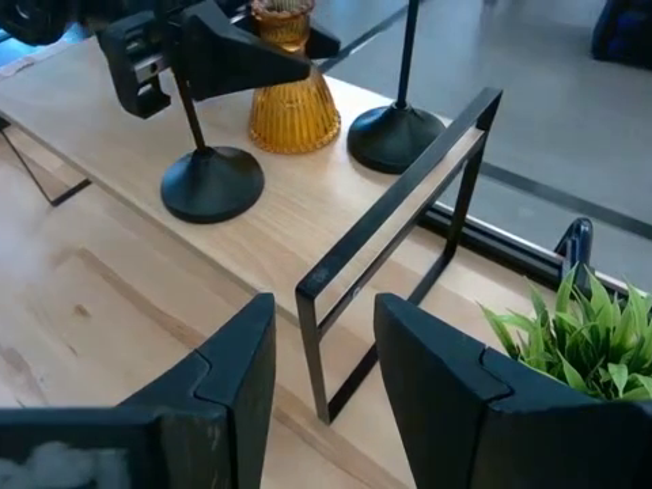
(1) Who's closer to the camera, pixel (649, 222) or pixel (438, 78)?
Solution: Pixel (649, 222) is closest.
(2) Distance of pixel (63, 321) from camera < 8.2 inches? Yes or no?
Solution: No
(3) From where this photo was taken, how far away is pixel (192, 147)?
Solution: 12.6 inches.
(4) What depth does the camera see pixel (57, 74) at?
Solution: About 15.7 inches from the camera.
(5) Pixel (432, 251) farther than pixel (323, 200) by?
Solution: Pixel (432, 251) sits 5.9 inches further back.
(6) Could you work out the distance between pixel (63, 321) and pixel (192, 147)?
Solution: Roughly 8.7 inches.
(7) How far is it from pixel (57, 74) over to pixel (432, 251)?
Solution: Around 15.6 inches, point to point.
